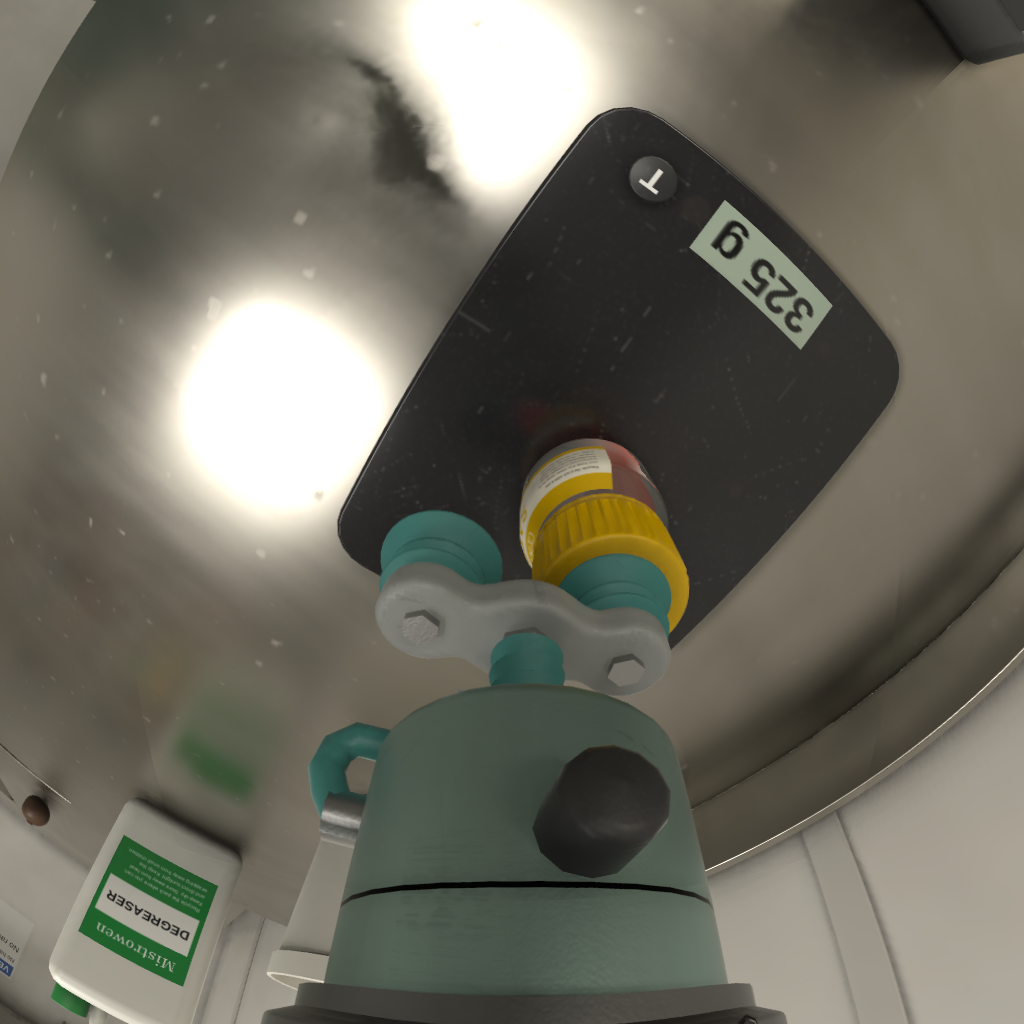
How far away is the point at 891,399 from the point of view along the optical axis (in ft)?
0.558

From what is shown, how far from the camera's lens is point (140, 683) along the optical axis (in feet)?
0.970

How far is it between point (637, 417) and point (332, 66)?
0.192 m

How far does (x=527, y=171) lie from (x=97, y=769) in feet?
2.328

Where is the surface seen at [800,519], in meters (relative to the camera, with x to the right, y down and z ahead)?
(0.143, 0.004, 0.217)

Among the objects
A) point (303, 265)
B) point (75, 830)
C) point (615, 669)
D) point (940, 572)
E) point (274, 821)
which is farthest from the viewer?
point (75, 830)

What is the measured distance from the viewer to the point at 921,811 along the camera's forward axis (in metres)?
0.203

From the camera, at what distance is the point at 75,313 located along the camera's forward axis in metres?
0.174

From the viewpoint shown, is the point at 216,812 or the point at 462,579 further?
the point at 216,812

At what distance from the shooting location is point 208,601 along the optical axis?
25.1cm

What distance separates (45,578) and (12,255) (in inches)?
9.21

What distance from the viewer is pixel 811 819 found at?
9.96 inches

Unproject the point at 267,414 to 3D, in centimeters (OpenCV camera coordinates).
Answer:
(-11.0, -4.4, 20.1)

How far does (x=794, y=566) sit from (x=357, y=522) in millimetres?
216

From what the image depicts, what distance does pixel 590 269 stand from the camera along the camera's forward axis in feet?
0.513

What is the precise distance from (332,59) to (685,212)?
0.507 ft

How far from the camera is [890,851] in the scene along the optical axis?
0.202 m

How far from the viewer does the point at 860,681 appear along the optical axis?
271mm

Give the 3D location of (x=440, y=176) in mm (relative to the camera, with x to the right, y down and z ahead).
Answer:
(-27, -127, 157)

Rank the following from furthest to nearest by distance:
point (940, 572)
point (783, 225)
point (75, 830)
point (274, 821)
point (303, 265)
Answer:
point (75, 830) > point (274, 821) > point (940, 572) > point (303, 265) > point (783, 225)

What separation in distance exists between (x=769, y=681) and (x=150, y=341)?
0.392 meters

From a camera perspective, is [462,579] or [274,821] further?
[274,821]
